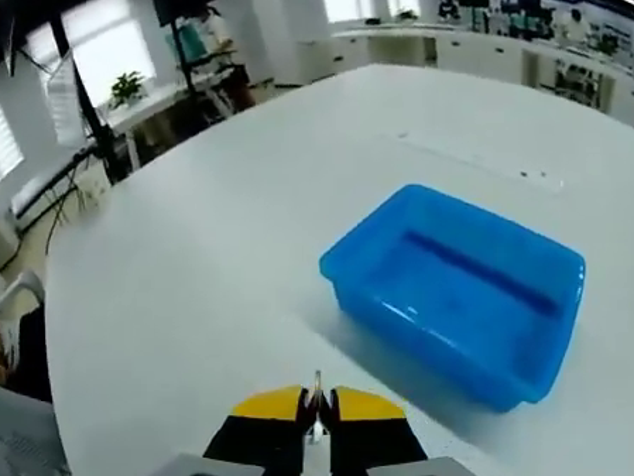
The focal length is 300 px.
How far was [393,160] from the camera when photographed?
38.8 cm

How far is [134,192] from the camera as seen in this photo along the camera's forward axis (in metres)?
0.493

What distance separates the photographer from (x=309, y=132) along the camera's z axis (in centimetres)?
51.5

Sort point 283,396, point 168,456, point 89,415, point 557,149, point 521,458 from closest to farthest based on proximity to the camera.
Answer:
1. point 283,396
2. point 521,458
3. point 168,456
4. point 89,415
5. point 557,149

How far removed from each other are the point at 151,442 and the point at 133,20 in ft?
14.493

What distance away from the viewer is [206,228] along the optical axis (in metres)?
0.350

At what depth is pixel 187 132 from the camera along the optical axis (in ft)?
7.467

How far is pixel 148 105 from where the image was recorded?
160.6 cm

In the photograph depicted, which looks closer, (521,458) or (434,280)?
(521,458)

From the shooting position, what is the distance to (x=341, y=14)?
13.352 feet

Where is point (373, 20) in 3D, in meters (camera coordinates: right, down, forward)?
(1.057, -4.073, 4.439)

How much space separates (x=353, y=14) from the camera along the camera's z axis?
13.755 feet

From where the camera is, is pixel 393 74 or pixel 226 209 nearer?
pixel 226 209

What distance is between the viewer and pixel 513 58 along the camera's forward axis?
5.157 ft

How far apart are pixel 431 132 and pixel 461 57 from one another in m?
2.177

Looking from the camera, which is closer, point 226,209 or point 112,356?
point 112,356

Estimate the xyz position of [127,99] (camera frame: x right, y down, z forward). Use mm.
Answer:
(-1736, -1284, 2134)

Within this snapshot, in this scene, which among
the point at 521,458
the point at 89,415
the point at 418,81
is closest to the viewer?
the point at 521,458

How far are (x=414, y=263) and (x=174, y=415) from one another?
23.2 cm

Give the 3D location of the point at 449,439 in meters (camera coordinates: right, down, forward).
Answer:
(0.081, 0.123, 0.139)

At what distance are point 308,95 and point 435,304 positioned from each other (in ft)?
2.243

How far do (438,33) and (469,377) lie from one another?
109.49 inches

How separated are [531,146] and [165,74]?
425.0 centimetres
